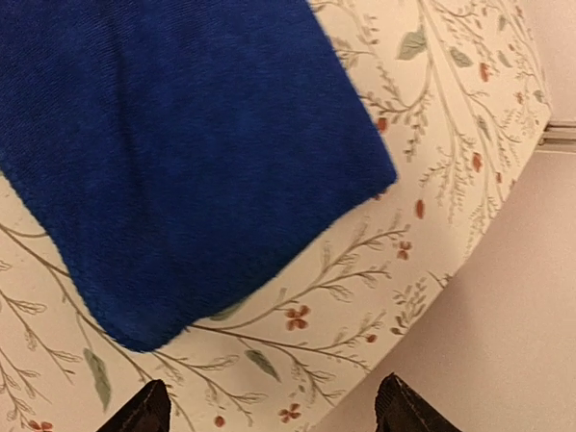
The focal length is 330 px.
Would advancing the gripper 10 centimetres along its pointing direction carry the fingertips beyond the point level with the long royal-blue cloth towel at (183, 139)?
Yep
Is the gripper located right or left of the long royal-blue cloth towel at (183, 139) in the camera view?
Right
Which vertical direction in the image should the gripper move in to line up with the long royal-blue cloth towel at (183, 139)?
Up
